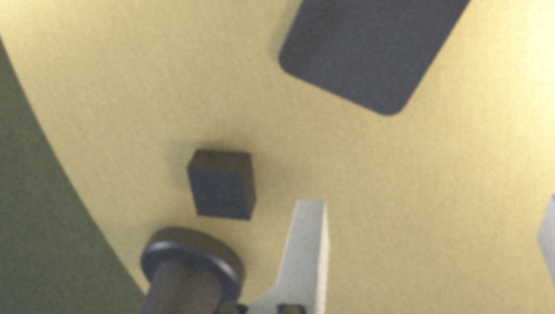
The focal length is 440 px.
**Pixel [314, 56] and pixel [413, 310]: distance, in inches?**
9.9 inches

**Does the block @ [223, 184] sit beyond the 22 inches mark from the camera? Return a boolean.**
false

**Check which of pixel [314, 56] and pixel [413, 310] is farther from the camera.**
pixel [413, 310]

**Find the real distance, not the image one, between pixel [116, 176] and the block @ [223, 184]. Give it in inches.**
4.0 inches

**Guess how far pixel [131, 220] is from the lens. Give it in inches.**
13.9 inches

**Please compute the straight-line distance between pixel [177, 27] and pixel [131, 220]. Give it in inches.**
7.0 inches

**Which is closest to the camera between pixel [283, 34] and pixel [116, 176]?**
pixel [283, 34]

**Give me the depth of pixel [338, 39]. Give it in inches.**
8.8 inches

